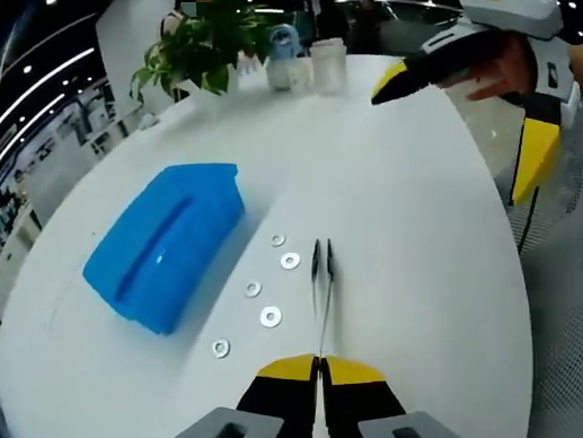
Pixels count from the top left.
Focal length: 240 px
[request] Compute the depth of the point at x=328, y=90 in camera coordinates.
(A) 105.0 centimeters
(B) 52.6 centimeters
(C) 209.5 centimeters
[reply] B
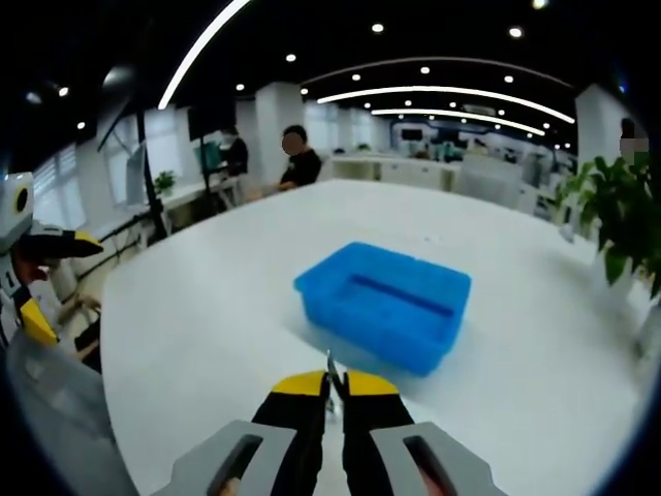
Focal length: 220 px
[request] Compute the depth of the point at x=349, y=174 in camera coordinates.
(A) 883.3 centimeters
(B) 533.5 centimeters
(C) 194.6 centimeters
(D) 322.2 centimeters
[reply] D
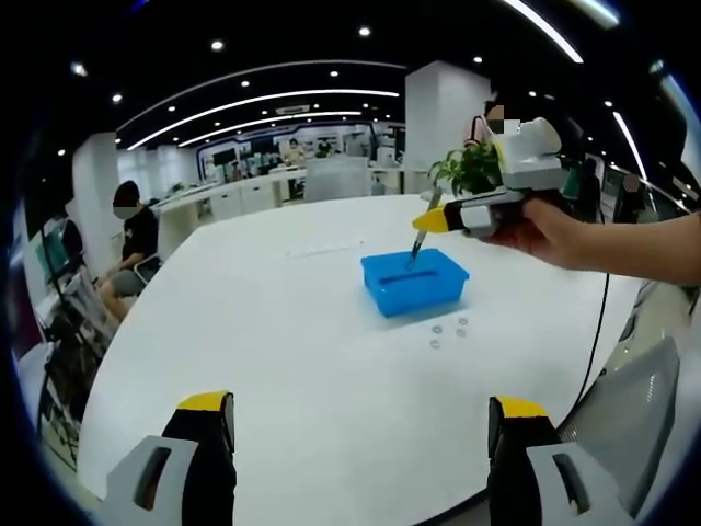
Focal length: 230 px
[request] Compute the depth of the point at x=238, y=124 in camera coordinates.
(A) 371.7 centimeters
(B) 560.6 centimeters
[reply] A
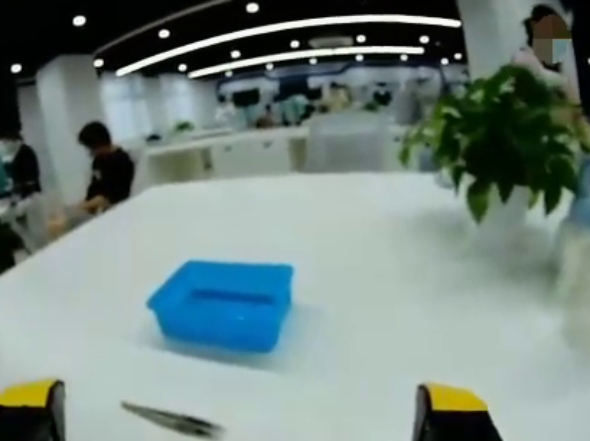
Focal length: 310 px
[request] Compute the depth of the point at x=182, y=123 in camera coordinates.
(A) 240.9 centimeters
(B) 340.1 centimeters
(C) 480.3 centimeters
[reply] C
